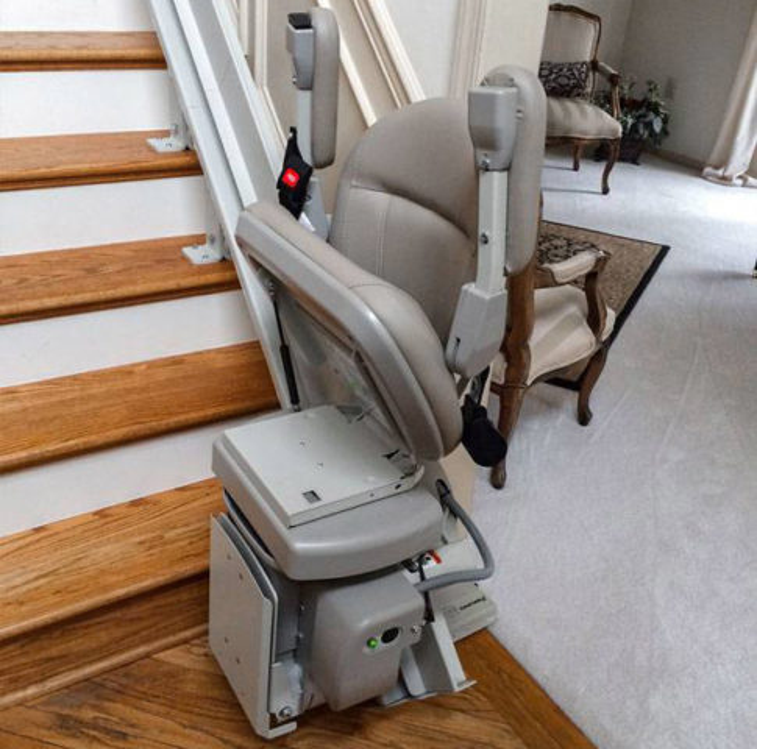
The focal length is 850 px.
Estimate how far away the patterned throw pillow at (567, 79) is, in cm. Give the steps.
Edges: (538, 76), (589, 76)
Real size ≈ 31.2 cm
Apparent size = 589 - 538 = 51 px
Depth = focal length · real size / apparent size = 850 · 31.2 / 51 = 520.0 cm
